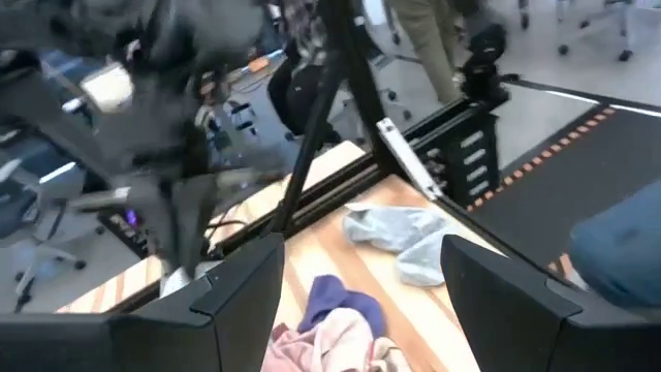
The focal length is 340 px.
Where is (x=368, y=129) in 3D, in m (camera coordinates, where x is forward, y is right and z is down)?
(0.548, 0.056, -0.097)

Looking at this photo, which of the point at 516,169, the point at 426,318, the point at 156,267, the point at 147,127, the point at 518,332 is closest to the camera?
the point at 518,332

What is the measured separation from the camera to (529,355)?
2.58 inches

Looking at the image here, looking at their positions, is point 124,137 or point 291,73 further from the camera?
point 291,73

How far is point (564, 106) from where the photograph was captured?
1828 millimetres

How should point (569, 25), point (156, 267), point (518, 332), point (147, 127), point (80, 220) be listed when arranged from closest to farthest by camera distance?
point (518, 332) < point (147, 127) < point (156, 267) < point (569, 25) < point (80, 220)

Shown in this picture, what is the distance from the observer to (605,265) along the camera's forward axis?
64.9cm

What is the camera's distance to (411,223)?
45.9 cm

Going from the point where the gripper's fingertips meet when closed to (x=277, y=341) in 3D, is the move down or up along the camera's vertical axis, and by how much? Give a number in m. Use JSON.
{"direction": "down", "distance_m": 0.157}

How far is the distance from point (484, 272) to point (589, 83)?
2.40 meters

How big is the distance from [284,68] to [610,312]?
2253 millimetres

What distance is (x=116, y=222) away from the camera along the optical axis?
1.87m

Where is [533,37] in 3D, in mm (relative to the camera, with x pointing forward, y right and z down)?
(2560, 1544, -1172)

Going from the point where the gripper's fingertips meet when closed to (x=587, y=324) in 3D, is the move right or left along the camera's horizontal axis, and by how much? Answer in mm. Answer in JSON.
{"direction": "right", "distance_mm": 30}

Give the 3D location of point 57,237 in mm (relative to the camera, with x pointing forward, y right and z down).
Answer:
(2871, -2401, 416)

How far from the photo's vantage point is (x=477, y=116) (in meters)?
0.62

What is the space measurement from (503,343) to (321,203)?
513 mm

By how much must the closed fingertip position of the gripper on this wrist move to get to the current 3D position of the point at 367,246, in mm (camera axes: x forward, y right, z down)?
(384, 39, 65)

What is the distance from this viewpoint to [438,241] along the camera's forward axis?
1.393 ft

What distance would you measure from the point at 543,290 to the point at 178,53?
0.27 m

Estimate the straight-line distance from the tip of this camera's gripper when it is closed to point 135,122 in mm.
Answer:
193

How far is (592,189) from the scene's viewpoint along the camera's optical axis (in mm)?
1356

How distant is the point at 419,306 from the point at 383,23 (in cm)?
373.5

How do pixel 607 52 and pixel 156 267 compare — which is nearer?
pixel 156 267

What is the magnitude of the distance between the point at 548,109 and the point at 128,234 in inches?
97.68

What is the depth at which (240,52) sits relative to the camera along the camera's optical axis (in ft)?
0.81

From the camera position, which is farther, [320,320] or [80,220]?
[80,220]
